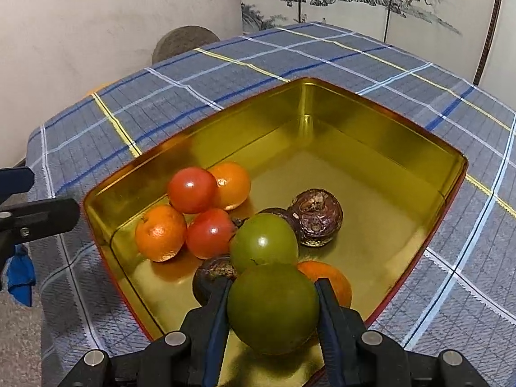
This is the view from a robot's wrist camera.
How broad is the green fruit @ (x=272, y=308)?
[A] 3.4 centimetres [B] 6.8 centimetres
[A]
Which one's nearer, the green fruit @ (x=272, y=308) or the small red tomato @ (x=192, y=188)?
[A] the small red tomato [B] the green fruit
[B]
